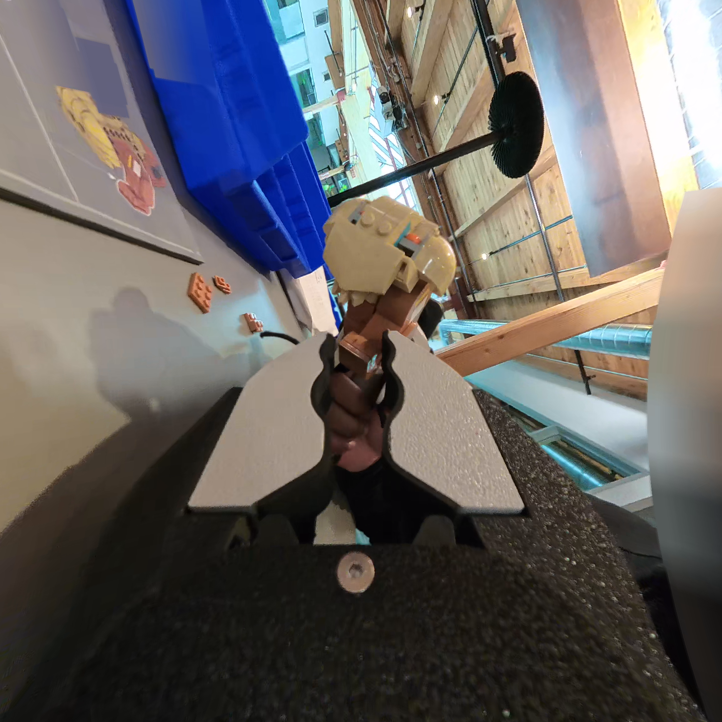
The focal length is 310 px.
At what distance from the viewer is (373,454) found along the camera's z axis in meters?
0.30

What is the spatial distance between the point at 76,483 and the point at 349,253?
0.377 ft

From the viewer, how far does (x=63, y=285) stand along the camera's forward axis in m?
0.10

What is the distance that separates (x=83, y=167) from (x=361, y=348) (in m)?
0.14

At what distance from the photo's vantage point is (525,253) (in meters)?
4.11

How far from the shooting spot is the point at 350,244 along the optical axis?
0.12m

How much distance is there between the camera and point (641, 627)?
47 millimetres

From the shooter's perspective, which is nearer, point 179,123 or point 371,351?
point 371,351

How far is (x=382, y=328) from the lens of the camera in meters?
0.15

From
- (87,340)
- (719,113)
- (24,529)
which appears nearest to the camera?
(24,529)

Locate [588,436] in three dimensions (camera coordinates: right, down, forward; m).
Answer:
(2.014, 0.659, 2.743)

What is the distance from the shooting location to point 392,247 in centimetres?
12.1

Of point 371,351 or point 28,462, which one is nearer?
point 28,462

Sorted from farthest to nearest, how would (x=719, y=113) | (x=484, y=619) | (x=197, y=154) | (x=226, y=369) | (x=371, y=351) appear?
(x=719, y=113) > (x=197, y=154) > (x=226, y=369) > (x=371, y=351) > (x=484, y=619)

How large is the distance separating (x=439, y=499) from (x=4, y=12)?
23.2 centimetres

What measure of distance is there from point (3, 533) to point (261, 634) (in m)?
0.07

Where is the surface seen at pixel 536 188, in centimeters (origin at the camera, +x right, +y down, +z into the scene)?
(200.9, -198.6, 354.1)

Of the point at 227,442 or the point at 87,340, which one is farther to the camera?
the point at 87,340

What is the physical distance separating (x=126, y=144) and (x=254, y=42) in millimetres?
140

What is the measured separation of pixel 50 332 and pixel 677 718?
15.6cm

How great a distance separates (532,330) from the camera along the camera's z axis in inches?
69.29

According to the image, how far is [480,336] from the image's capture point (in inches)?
72.28

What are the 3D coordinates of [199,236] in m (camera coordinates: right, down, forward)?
(-0.121, -0.094, 0.232)
